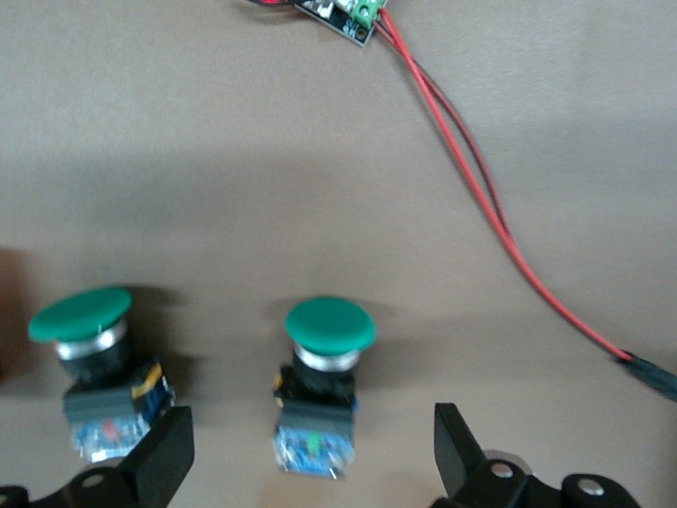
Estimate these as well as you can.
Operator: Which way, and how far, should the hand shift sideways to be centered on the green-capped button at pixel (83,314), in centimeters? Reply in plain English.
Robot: The left/right gap between the gripper fingers and the green-capped button at pixel (83,314) measures 9.9 cm left.
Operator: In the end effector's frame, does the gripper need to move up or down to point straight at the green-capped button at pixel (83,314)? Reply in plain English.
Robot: In the tool frame, pointing straight at the green-capped button at pixel (83,314) requires the gripper to move up.
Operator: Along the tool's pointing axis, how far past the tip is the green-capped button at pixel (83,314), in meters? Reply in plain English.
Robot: The approach-axis offset between the TCP and the green-capped button at pixel (83,314) is 0.010 m.
